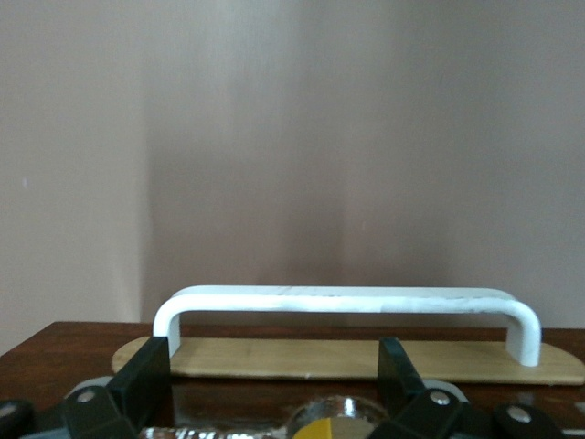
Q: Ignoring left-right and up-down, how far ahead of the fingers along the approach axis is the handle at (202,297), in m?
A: 0.010 m.
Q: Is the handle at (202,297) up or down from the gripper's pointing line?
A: Up.
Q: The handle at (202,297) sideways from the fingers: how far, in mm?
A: 35 mm to the left.
